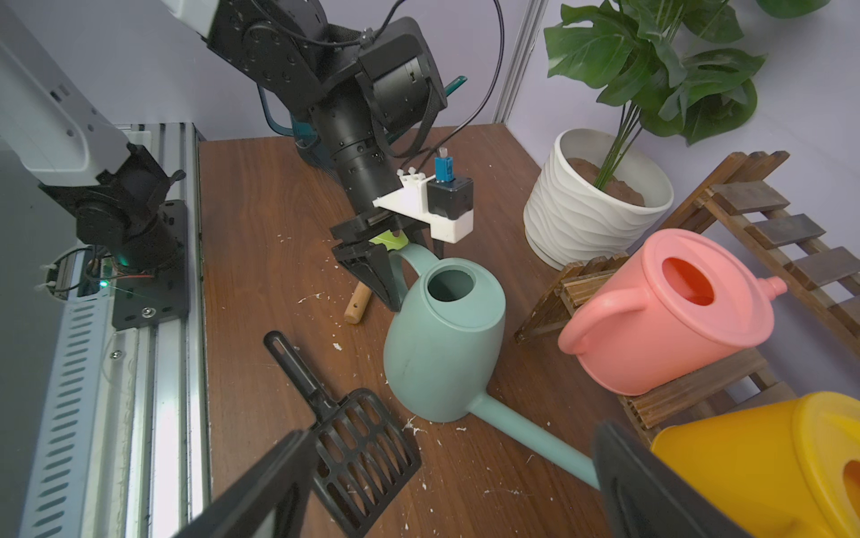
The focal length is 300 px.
> From the fingertips, how would one move along the gripper's axes to arrive at the yellow can @ (771, 460)? Measure in cm. A rough figure will do. Answer in a sentence.
The arm brings its fingertips to the yellow can @ (771, 460) by translating the gripper 18 centimetres right, 8 centimetres down and 5 centimetres forward.
